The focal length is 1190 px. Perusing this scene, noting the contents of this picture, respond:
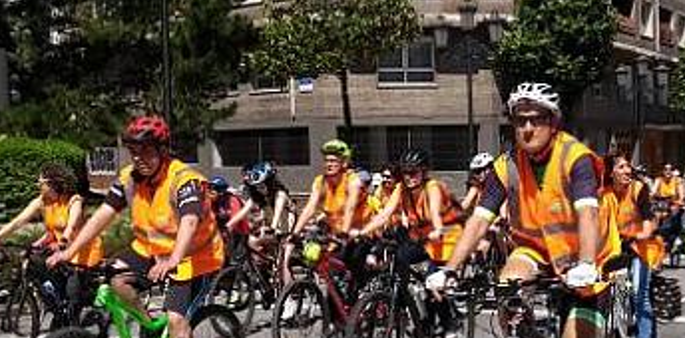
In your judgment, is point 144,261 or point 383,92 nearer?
point 144,261

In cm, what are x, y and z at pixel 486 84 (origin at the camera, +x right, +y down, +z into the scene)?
(498, -291, 4108)

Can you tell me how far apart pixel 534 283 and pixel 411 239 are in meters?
4.76

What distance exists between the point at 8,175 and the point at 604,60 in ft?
71.8

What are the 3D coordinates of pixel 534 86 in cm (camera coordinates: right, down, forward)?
(87, -37, 536)

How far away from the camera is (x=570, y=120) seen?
144ft

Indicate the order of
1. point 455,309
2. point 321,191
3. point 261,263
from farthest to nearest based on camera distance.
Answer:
point 261,263 → point 321,191 → point 455,309

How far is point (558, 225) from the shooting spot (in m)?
5.46

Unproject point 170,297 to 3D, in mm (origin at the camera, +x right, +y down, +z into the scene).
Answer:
(-983, 736, 6839)

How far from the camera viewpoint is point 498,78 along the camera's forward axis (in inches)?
1610

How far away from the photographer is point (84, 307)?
9.02 meters

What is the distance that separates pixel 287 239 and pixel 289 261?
0.26 m

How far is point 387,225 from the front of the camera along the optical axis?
10.2 m

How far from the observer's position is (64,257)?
7355 mm

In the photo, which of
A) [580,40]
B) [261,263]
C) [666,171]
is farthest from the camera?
[580,40]

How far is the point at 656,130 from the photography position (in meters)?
57.2

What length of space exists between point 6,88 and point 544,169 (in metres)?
9.50

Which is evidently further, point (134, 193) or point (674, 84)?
point (674, 84)

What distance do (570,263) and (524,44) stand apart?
32812mm

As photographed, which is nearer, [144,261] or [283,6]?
[144,261]

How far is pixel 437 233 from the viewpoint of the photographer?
9.84m

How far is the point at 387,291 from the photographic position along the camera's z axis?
29.0 ft

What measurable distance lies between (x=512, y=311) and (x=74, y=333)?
8.19 feet
